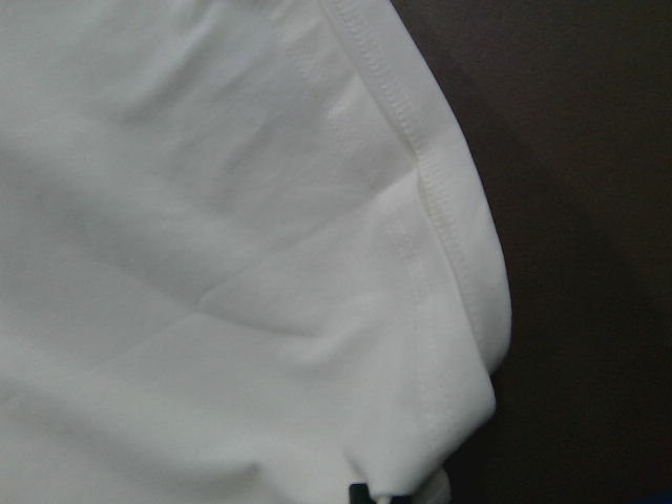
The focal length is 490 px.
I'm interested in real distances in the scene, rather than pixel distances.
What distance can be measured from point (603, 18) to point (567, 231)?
8.5 cm

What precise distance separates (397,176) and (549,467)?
0.450 ft

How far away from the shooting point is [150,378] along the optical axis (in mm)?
216

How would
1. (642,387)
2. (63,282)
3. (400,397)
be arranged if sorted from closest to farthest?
(400,397) → (642,387) → (63,282)

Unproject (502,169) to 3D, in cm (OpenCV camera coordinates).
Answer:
(6.8, -3.3, 20.0)

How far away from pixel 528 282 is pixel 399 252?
0.185 feet

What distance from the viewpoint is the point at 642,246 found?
7.56 inches

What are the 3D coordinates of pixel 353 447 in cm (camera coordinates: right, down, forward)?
(0.5, 6.5, 16.0)

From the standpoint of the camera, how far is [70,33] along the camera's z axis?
23.3 centimetres

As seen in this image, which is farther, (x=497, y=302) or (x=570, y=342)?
(x=570, y=342)

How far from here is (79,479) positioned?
0.714ft

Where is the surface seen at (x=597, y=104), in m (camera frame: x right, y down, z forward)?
(0.103, -0.058, 0.192)

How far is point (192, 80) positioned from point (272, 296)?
4.06 inches

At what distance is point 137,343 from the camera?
8.69 inches

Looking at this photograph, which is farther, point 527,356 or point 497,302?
point 527,356

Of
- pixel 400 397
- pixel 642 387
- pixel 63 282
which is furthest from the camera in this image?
pixel 63 282

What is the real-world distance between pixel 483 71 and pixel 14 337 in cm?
24.7

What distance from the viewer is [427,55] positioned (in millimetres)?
203

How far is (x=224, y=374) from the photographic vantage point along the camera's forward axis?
21.0 centimetres

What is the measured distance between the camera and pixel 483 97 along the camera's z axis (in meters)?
0.20

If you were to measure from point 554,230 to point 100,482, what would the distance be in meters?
0.23

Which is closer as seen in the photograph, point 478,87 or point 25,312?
point 478,87

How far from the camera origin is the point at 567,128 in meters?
0.20
